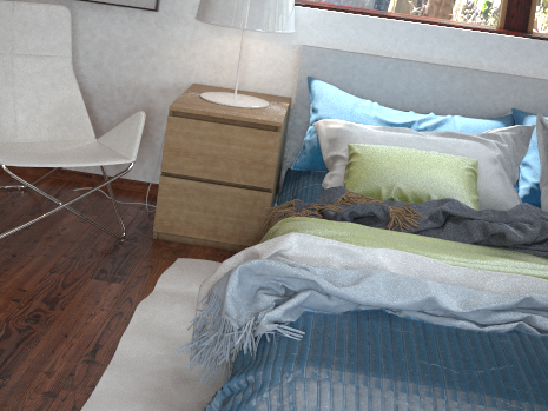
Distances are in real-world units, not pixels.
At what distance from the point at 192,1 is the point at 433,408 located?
2541 mm

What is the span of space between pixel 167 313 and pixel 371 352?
3.17 ft

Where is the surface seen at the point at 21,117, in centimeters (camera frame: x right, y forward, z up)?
(-98, 398, 34)

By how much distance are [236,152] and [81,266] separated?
0.71m

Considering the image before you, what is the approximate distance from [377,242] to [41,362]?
0.97m

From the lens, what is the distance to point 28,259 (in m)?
3.56

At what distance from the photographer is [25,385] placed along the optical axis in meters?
2.70

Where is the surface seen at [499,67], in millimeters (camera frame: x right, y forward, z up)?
(945, 4326, 577)

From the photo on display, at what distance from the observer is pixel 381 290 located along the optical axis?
2.62 metres

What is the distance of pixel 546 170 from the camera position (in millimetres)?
3901

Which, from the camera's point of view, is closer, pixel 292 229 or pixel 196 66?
pixel 292 229

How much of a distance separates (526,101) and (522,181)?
1.33 feet

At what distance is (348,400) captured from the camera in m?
2.25

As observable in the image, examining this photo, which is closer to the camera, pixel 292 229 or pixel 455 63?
pixel 292 229

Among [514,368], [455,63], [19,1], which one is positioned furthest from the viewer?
[455,63]

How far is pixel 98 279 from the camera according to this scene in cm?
348

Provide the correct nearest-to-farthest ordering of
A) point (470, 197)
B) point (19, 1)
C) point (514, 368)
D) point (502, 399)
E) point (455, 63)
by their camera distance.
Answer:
point (502, 399) → point (514, 368) → point (470, 197) → point (19, 1) → point (455, 63)

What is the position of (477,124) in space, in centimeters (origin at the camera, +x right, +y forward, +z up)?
(81, 416, 33)

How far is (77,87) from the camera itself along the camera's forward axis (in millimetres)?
4097

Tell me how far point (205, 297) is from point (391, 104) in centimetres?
188

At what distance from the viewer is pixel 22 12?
3992 mm

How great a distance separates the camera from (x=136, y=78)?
4.45m

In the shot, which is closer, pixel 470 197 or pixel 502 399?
pixel 502 399
